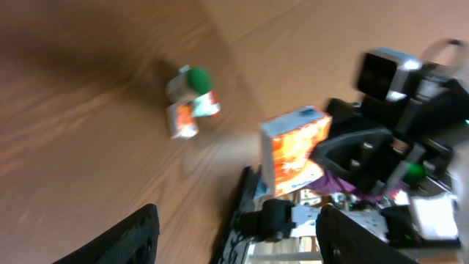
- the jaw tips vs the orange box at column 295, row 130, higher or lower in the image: Lower.
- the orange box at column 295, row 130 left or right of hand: Right.
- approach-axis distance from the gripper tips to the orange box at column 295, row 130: 0.09 m.
